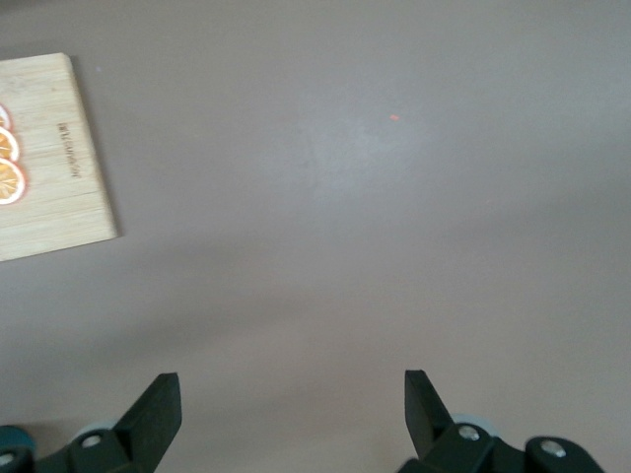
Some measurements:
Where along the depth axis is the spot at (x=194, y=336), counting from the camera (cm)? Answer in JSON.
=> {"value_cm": 54.7}
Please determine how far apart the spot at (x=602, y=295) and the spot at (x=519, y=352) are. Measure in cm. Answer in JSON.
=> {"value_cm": 17.3}
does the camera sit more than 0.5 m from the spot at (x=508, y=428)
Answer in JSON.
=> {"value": true}
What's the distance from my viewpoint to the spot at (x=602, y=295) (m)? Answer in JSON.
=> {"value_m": 0.632}
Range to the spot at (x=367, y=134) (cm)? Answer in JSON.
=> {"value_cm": 54.7}
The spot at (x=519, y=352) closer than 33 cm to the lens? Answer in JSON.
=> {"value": false}
